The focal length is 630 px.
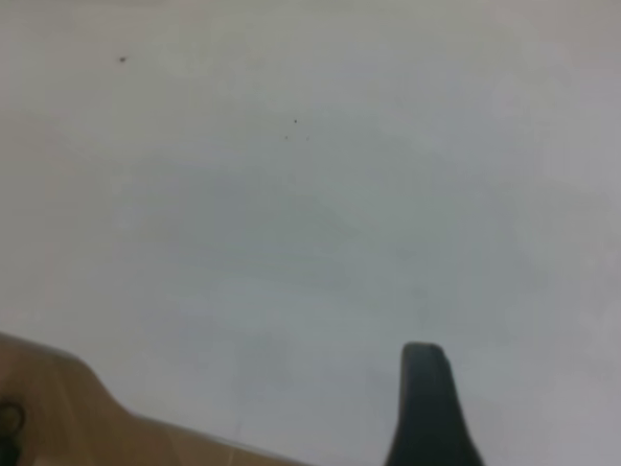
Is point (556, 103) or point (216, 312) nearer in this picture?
point (216, 312)

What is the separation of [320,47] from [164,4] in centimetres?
14.7

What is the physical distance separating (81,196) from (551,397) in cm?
36.6

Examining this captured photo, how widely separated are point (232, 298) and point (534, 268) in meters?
0.222

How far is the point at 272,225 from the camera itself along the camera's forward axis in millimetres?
479

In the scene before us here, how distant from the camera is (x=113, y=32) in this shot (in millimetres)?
557

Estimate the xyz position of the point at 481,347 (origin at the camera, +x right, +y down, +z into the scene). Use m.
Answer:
(0.118, 0.079, 0.443)

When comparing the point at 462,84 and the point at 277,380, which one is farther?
the point at 462,84

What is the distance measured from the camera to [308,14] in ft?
1.893

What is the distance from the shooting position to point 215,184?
493 millimetres

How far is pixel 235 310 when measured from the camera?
0.447 m

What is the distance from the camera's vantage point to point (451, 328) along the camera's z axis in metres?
0.448

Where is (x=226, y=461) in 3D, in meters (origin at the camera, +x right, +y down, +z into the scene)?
(-0.053, 0.144, 0.403)

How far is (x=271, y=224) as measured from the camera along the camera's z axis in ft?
1.573

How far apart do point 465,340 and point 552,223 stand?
0.121 metres

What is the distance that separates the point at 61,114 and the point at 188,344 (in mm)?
225

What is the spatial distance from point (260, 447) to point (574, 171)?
12.68 inches

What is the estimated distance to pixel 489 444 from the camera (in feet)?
1.358

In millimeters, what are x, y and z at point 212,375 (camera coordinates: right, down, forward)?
(-65, 96, 426)

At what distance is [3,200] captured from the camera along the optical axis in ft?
1.574
